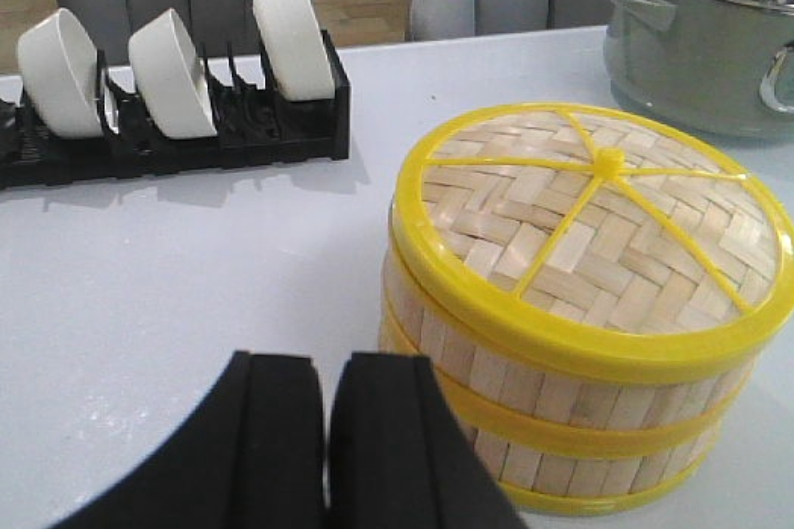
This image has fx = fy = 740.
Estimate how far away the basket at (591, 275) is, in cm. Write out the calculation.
True size ~ 20.3 cm
Opposite edges: (395, 195), (734, 396)
Size in the image = sqrt((734 - 395)**2 + (396 - 195)**2) = 394 px
Distance = focal length * true size / size in the image = 740 * 20.3 / 394 = 38.1 cm
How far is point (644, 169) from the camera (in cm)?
42.4
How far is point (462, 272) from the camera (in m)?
0.377
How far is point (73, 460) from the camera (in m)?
0.453
